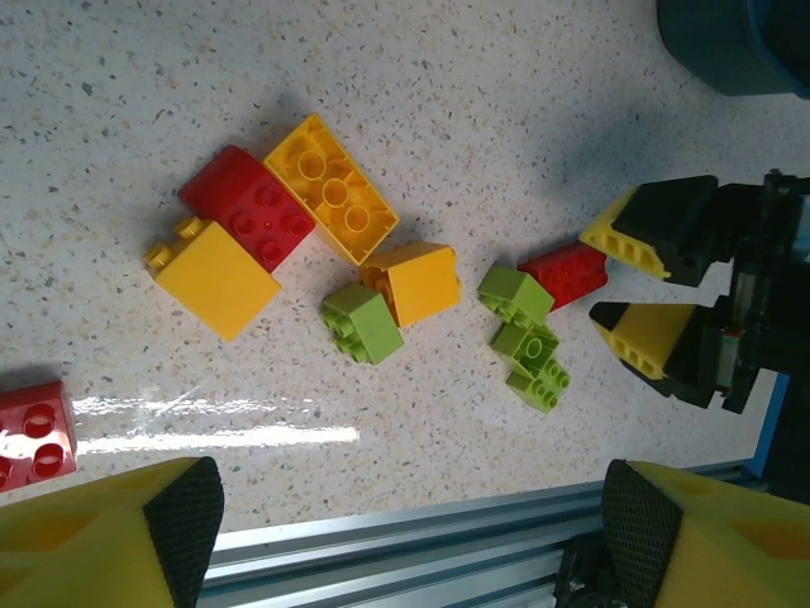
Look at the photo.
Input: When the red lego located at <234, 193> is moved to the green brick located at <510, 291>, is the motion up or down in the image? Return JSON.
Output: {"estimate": "down"}
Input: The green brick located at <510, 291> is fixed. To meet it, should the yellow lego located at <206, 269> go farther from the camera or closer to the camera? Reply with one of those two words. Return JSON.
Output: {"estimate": "farther"}
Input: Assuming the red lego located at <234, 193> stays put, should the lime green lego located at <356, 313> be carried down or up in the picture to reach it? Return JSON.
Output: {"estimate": "up"}
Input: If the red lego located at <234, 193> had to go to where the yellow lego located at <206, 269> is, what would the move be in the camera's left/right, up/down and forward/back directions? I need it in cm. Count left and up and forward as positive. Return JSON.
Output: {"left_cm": 0.7, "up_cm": -3.2, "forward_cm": -1.2}
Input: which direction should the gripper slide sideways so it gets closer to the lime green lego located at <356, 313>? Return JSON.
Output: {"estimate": "left"}
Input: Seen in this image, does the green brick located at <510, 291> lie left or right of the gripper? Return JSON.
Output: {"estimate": "right"}
